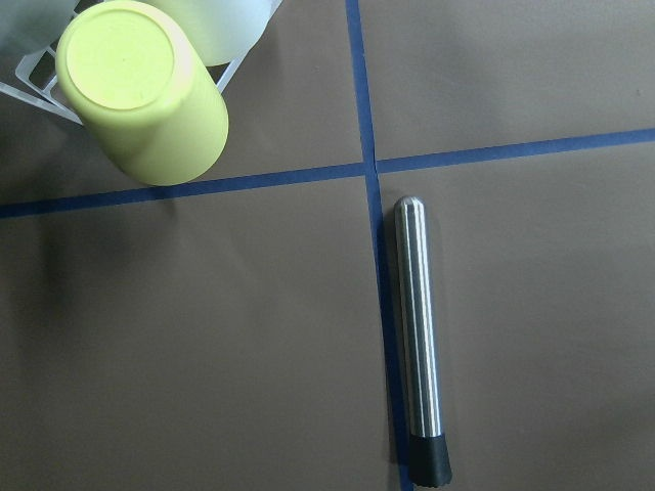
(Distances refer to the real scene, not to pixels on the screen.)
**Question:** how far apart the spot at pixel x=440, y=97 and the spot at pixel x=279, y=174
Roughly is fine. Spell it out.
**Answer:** Thirteen centimetres.

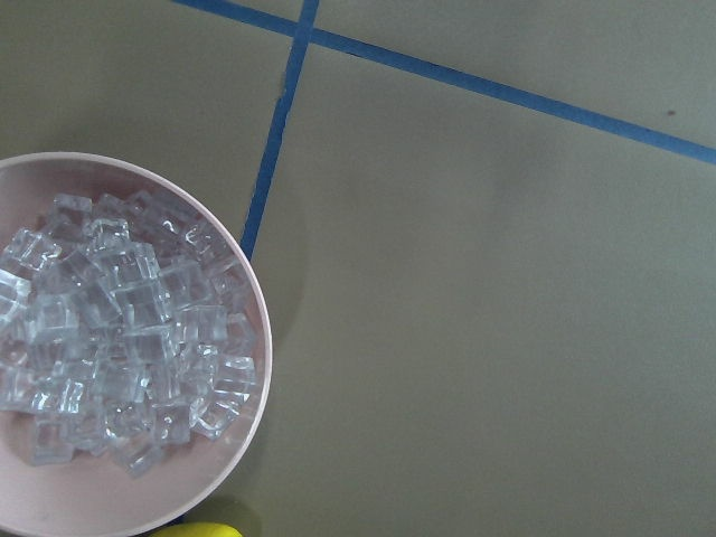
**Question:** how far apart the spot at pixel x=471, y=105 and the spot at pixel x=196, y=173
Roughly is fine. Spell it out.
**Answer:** Nineteen centimetres.

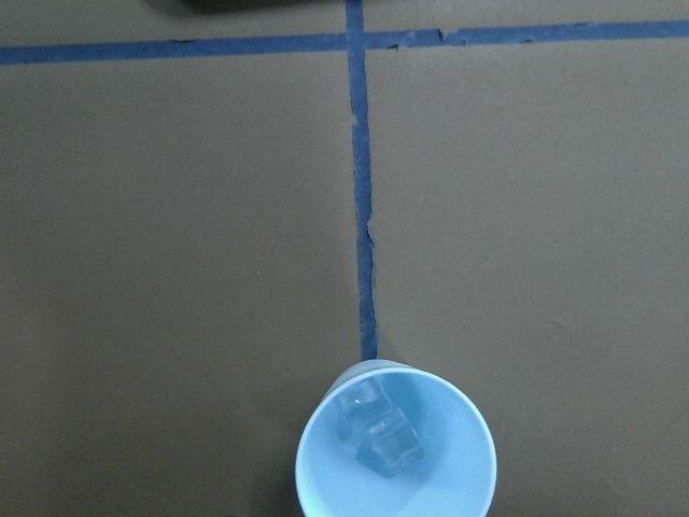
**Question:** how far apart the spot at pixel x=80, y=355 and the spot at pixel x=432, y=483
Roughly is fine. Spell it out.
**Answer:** Twenty centimetres.

